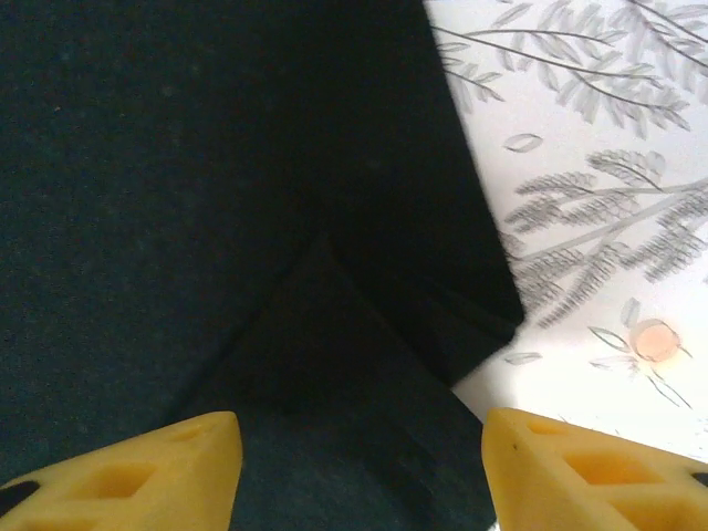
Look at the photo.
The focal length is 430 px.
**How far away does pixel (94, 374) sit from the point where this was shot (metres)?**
around 0.132 metres

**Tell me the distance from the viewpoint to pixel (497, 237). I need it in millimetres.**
around 113 millimetres

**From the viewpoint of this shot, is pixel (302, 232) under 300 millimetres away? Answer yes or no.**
yes

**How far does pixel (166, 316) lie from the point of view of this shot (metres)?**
around 0.127 metres

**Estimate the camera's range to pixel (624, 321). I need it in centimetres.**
around 11.1 centimetres

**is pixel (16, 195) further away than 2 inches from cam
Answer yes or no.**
yes

